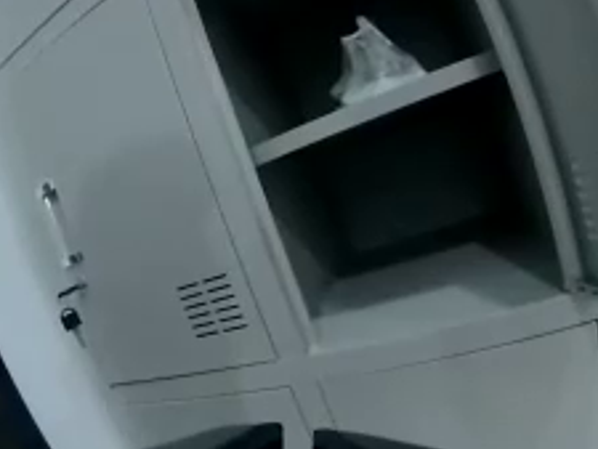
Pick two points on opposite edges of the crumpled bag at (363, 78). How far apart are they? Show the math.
True span ≈ 8.2 cm
Edges: (341, 105), (393, 44)
Span in the image = √((393 - 341)² + (105 - 44)²) = 80 px
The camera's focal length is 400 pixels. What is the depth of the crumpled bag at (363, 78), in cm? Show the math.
Distance = focal length · true span / span in the image = 400 · 8.2 / 80 = 41.0 cm
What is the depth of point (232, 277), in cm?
39.2
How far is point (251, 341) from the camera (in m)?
0.40
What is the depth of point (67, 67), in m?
0.40
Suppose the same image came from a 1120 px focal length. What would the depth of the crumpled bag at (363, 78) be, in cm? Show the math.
Distance = focal length · true span / span in the image = 1120 · 8.2 / 80 = 114.8 cm
